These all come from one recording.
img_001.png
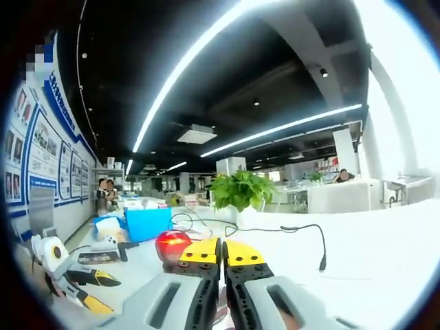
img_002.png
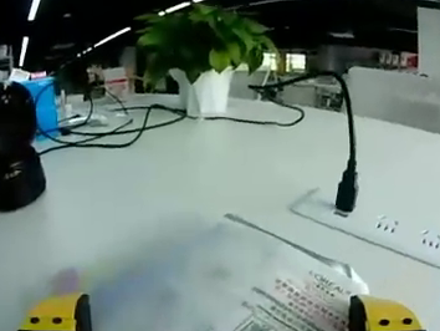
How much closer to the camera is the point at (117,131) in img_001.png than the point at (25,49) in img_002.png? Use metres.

1.32

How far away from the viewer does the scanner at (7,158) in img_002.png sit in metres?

0.22

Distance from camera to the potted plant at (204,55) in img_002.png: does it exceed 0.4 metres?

Yes.

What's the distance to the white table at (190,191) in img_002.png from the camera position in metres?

0.26

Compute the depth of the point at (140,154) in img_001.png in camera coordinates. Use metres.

5.11

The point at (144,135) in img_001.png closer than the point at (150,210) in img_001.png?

No.

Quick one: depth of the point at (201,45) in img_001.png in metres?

1.25

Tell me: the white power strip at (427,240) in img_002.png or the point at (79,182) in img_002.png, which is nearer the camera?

white power strip at (427,240) in img_002.png

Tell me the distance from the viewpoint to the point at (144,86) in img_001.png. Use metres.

2.05

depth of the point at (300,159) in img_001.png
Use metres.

5.01

